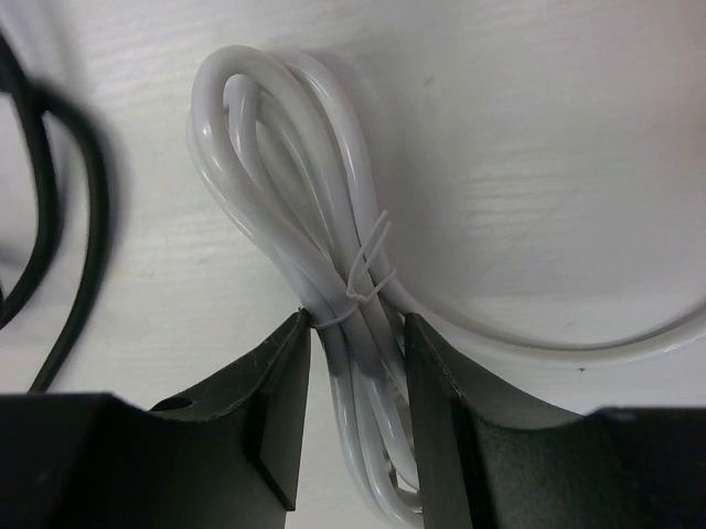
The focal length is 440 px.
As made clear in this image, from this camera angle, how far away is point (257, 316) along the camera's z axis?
0.571 feet

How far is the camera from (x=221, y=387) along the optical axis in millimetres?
83

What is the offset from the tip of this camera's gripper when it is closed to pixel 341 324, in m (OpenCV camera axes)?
(-0.005, -0.001, -0.008)

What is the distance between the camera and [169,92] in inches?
5.34

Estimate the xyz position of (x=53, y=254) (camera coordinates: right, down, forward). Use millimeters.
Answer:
(-122, -7, 170)

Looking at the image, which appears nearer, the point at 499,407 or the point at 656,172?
the point at 499,407

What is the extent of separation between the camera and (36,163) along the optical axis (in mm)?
146

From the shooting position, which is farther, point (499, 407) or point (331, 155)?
point (331, 155)

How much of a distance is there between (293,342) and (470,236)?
7.1 cm

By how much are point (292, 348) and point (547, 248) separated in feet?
0.30

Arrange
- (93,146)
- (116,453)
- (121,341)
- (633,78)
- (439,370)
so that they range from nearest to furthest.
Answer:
1. (116,453)
2. (439,370)
3. (633,78)
4. (93,146)
5. (121,341)

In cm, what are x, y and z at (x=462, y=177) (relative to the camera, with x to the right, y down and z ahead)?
(3.2, -3.0, 13.9)

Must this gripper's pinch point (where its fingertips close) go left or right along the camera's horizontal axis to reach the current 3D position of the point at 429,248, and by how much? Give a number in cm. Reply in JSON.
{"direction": "right", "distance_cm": 2.5}

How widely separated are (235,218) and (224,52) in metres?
0.05

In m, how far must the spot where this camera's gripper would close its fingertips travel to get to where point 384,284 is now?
0.02

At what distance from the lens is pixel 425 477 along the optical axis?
0.10 m

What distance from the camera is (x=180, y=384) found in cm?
19.7

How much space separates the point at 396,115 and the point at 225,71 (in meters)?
0.05

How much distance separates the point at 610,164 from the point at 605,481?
0.406 feet

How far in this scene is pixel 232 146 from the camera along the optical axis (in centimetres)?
12.4

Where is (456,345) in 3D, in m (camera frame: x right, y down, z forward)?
(0.036, 0.028, 0.165)

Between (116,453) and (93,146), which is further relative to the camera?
(93,146)

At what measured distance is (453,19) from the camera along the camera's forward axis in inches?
4.65

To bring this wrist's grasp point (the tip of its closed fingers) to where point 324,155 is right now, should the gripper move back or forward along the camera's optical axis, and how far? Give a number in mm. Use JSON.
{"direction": "back", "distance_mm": 21}

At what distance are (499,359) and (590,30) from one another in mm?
113

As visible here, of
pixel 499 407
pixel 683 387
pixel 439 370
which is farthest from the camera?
pixel 683 387

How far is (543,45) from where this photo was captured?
119 mm
